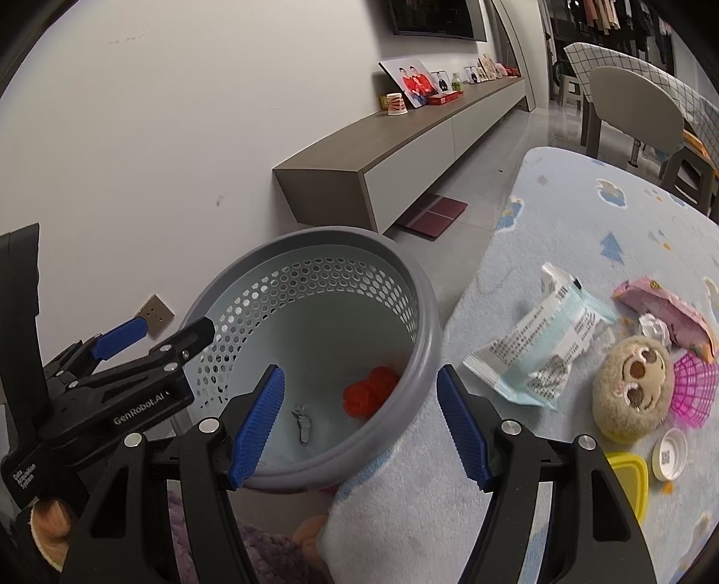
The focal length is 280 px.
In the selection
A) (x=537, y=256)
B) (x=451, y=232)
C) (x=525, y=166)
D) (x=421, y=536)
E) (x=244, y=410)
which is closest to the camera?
(x=244, y=410)

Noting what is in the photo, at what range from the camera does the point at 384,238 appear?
0.861 ft

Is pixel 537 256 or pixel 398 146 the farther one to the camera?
pixel 398 146

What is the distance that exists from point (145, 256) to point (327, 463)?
65.5cm

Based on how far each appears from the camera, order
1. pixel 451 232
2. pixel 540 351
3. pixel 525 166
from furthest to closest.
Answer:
pixel 451 232
pixel 525 166
pixel 540 351

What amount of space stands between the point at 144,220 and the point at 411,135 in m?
0.715

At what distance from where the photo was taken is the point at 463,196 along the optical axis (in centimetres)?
107.7

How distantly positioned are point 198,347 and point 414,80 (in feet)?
4.020

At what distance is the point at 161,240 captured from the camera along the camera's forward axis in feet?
1.798

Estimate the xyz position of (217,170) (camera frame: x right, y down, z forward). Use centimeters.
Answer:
(-36.3, -31.6, 60.2)

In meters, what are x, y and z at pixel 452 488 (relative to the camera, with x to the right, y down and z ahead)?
(0.056, 0.116, 0.129)

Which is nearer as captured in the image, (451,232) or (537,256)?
(537,256)

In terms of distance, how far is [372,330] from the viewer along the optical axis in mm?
364

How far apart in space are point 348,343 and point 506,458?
0.348 metres

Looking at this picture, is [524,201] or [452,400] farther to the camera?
[524,201]

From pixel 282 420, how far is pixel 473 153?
160.3 centimetres

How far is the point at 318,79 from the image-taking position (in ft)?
2.305

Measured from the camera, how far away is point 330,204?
2.289ft

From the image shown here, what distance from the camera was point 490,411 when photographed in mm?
81

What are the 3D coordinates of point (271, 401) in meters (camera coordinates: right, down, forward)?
(-0.034, 0.042, 0.098)

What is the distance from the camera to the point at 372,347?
0.393 metres

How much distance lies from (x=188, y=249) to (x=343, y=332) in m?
0.501

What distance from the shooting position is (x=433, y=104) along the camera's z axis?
91.3cm
